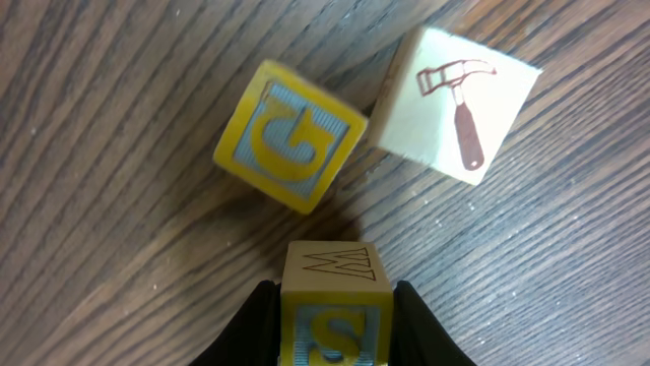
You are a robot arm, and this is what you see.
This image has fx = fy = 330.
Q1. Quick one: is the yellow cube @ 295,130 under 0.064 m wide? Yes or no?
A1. yes

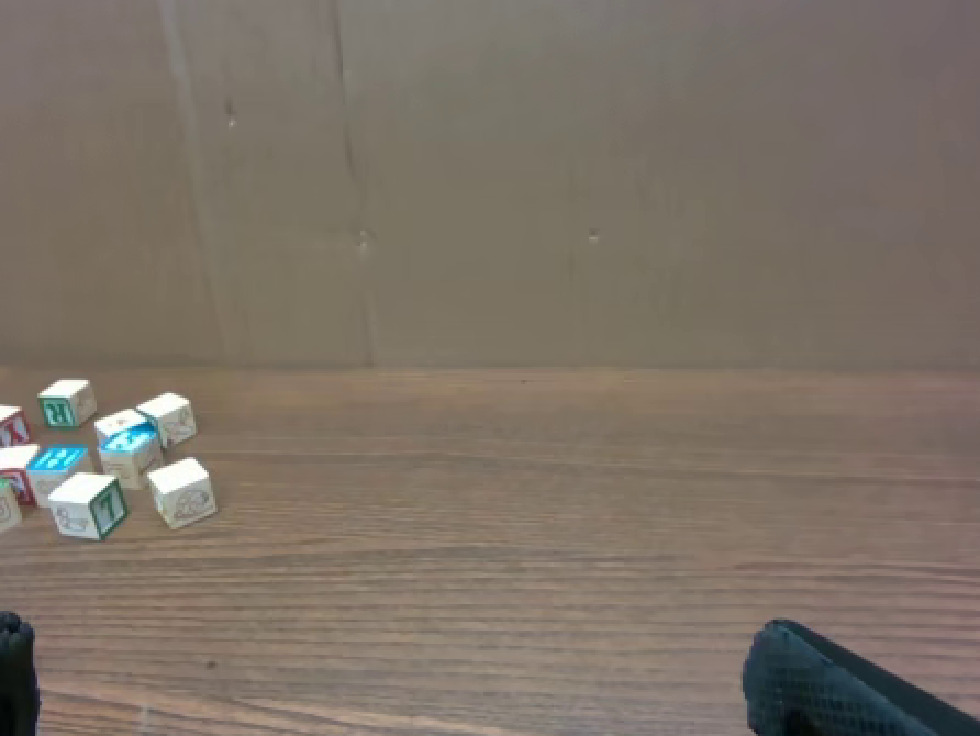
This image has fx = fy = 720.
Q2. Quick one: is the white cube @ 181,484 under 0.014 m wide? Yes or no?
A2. no

